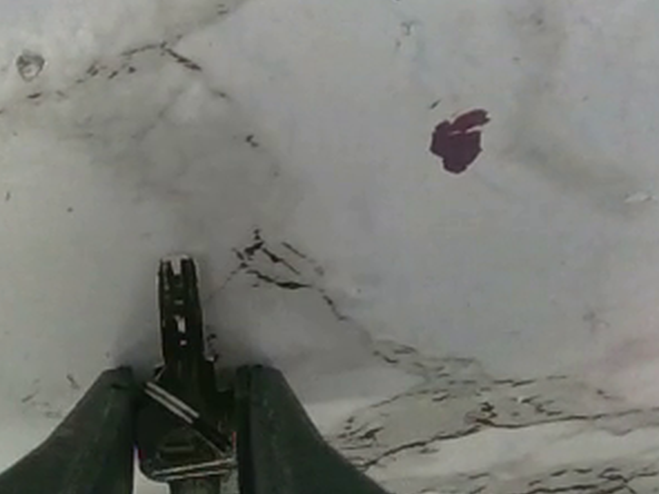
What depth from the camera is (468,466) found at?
0.538ft

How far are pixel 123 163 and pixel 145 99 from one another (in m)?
0.01

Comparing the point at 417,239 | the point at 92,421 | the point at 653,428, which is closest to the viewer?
the point at 92,421

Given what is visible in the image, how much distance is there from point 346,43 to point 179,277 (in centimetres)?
4.4

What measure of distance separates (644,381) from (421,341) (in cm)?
4.0

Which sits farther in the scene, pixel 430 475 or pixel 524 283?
pixel 430 475

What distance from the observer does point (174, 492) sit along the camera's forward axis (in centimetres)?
15.9

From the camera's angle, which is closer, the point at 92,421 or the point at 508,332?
the point at 92,421

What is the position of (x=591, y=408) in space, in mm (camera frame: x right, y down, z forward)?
(46, 28, 158)

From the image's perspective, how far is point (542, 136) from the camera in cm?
12.8

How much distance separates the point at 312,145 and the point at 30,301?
0.05 m

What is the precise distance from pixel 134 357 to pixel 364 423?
4.3cm

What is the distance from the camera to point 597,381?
0.15 metres

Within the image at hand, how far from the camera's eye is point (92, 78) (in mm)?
118

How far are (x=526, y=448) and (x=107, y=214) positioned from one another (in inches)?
3.43

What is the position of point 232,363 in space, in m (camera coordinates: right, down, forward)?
(-0.017, 0.020, 0.147)

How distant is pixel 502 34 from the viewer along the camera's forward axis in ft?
0.39

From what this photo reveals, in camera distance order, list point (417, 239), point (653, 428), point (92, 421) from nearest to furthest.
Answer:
point (92, 421)
point (417, 239)
point (653, 428)

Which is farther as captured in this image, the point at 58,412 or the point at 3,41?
the point at 58,412

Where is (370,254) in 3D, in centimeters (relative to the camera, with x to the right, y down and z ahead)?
(0.6, 0.1, 13.7)

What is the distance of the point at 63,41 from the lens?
0.12 m

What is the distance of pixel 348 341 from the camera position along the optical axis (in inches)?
5.75

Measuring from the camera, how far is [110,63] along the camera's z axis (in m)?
0.12
